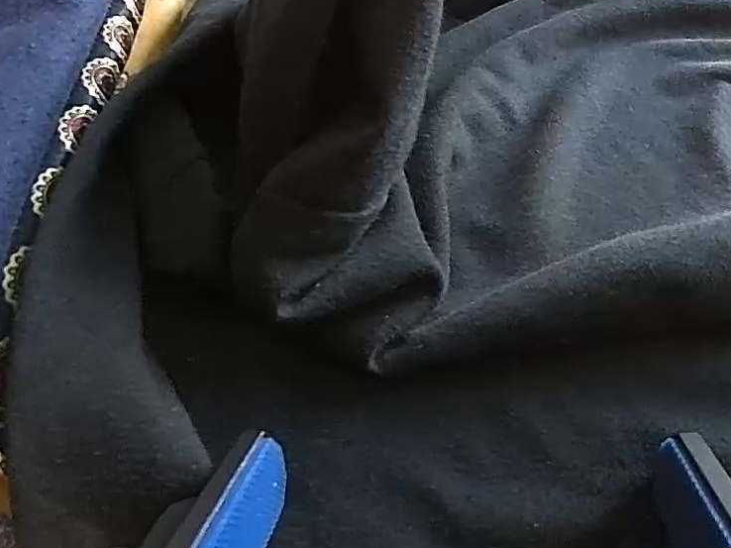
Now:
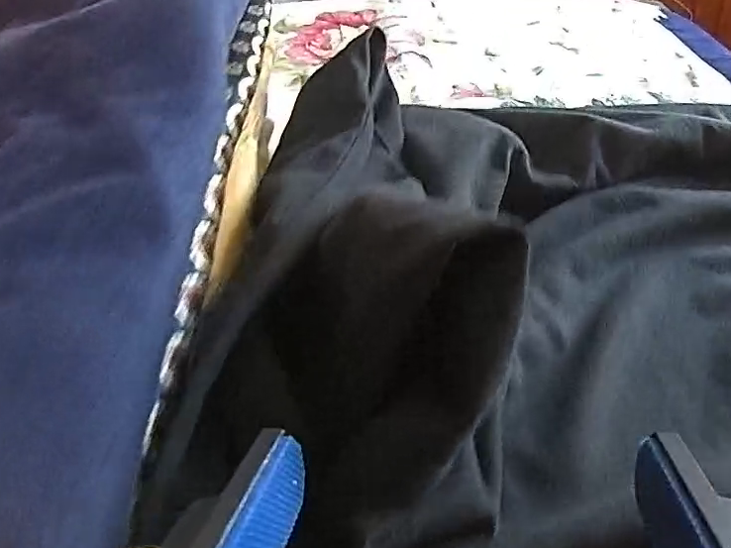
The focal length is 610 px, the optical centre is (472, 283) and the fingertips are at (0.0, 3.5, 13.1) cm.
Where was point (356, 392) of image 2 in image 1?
[267, 131]
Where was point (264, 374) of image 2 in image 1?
[179, 146]
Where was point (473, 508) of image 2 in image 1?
[414, 261]
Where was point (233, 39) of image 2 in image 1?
out of view
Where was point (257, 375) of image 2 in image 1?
[170, 147]
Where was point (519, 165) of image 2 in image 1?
out of view
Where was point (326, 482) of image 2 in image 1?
[236, 237]
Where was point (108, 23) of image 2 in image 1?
out of view
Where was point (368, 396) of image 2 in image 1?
[281, 133]
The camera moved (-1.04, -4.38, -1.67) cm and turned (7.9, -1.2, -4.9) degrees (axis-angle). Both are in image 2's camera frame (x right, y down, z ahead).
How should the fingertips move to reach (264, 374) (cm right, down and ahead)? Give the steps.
Same point in image 1: (179, 146)
Lens distortion: too large to triangulate
Depth ≈ 15.3 cm
Right of the camera ≈ -5.5 cm
Down from the camera ≈ 2.4 cm
Offset = (right, down, depth) - fingertips = (-5.5, 2.4, 15.3) - (0.0, 3.5, 13.1) = (-5.5, -1.1, 2.2) cm
Between the fingers? no
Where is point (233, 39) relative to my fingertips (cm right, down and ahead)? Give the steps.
Same point in image 1: out of view, so can't triangulate
Depth ≈ 22.3 cm
Right of the camera ≈ -9.9 cm
Down from the camera ≈ -10.1 cm
Offset = (right, down, depth) - fingertips = (-9.9, -10.1, 22.3) - (0.0, 3.5, 13.1) = (-9.9, -13.6, 9.2) cm
Between the fingers? no
